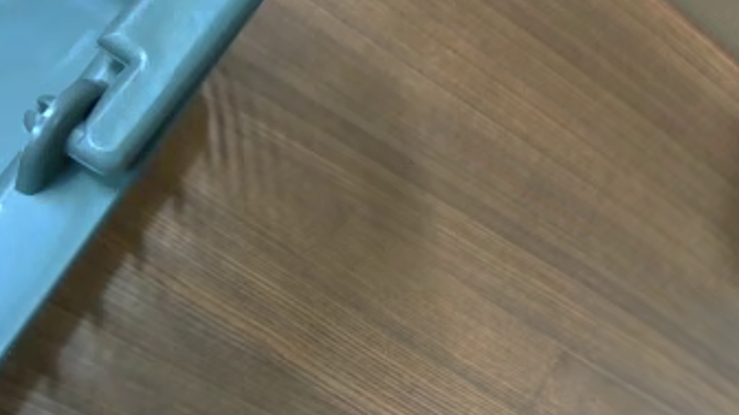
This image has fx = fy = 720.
The scene depth at the spot at (x=469, y=29) is 48.3 centimeters.
The spot at (x=399, y=115) has a depth from the camera of 45.4 centimeters.
Ranking the spot at (x=185, y=251) and the spot at (x=614, y=192) by depth, the farther comes out as the spot at (x=614, y=192).
The estimated depth of the spot at (x=482, y=308) from the camera is 44.1 centimeters.
As far as I can tell, the spot at (x=388, y=36) is 46.5 centimeters from the camera.
The camera sees the spot at (x=403, y=266) at a depth of 43.3 centimeters.
The actual distance between the spot at (x=388, y=36) and the spot at (x=185, y=251) is close to 18.4 centimeters.
A straight line from the spot at (x=399, y=115) to the spot at (x=469, y=29) would be 8.3 centimeters long.
